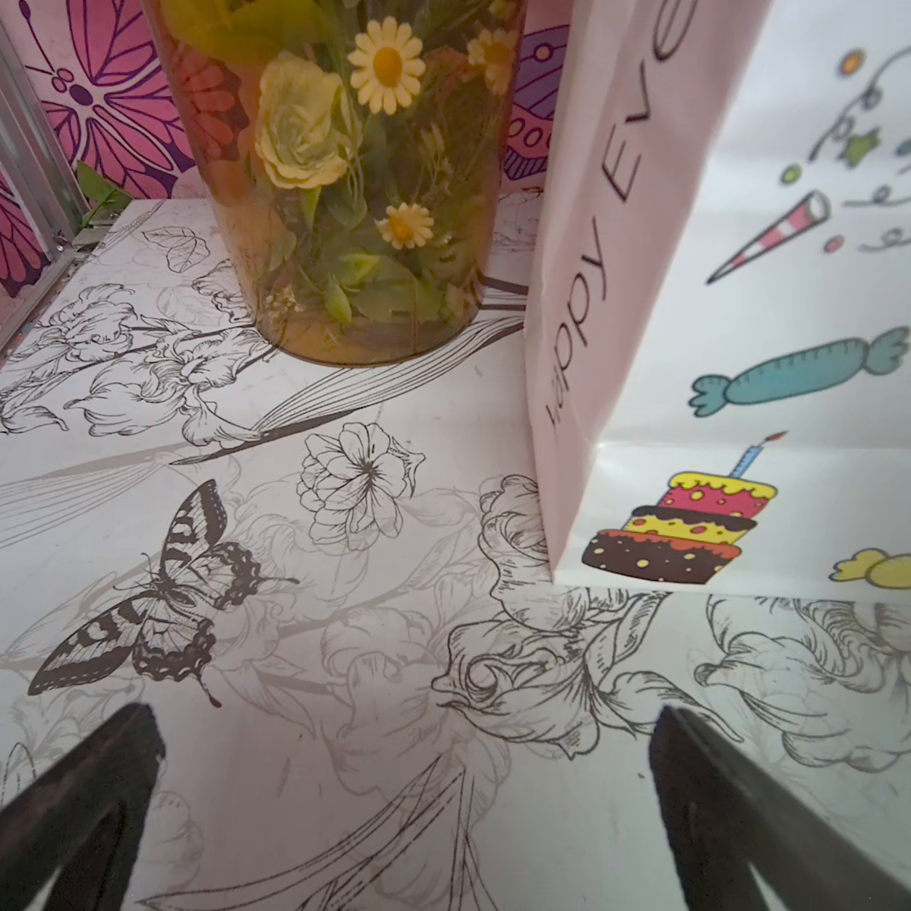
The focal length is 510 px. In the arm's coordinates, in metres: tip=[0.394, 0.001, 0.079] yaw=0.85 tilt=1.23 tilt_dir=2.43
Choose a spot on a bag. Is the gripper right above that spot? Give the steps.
Bag: at (845, 317)
Where the gripper would land: (417, 815)
Offset right in the image ≈ 0.087 m
Offset up in the image ≈ 0.055 m
Image right, in the arm's axes = (cos(yaw), sin(yaw)) = (cos(0.85), sin(0.85)) = (0.660, 0.751)
Image up, in the arm's axes = (-sin(yaw), cos(yaw)) = (-0.751, 0.660)
Move = offset right · image right + offset up · image up = 0.087 · (0.660, 0.751) + 0.055 · (-0.751, 0.660) = (0.016, 0.102) m
New position = tip + move = (0.394, 0.001) + (0.016, 0.102) = (0.410, 0.103) m
Distance to move = √(0.016² + 0.102²) = 0.103 m
Lined up (within 0.02 m)? 0.103 ≥ 0.02, so no
